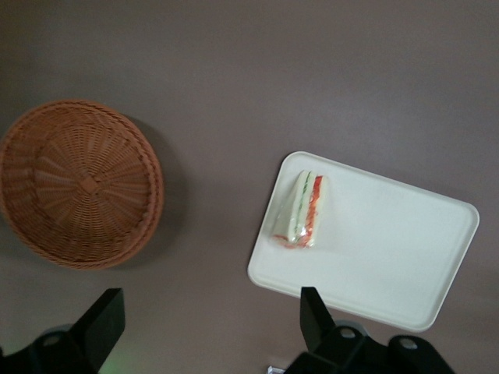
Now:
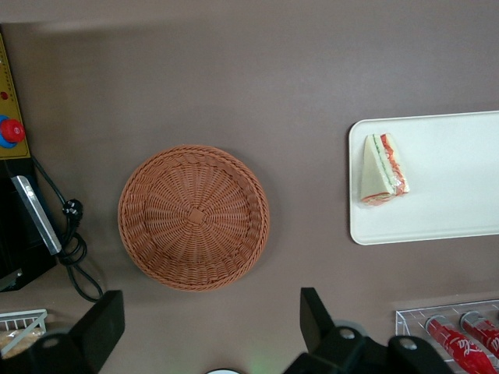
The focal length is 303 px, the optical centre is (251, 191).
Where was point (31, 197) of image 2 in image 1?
out of view
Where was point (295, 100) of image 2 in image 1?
[239, 102]
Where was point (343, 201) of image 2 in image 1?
[253, 230]
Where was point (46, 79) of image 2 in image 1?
out of view
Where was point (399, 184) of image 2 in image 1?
[304, 234]
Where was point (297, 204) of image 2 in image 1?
[203, 214]
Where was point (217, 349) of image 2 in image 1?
hidden
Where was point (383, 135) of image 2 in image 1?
[320, 177]
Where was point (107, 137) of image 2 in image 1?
[24, 63]
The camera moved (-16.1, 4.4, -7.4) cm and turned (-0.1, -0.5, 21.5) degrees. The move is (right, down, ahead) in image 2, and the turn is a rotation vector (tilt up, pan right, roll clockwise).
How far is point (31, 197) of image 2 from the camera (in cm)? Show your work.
Same point in image 1: out of view, so can't triangulate
Depth by eye ≈ 53.1 cm
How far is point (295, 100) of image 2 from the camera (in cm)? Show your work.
Same point in image 1: (239, 102)
Lens distortion: small
With the camera's turn undone = (239, 102) rotated by (0.1, 0.5, -21.5) degrees = (210, 112)
Disparity in x = 210 − 295 = -85 px
Pixels from centre = 210 − 251 = -41 px
Depth = (focal length × move right − pixels from centre × move ahead) ÷ disparity = (303 × (-16.1) − (-41) × (-7.4)) ÷ (-85) = (-4878.3 − 303.4) ÷ (-85) = -5181.7 ÷ (-85) = 61.0 cm
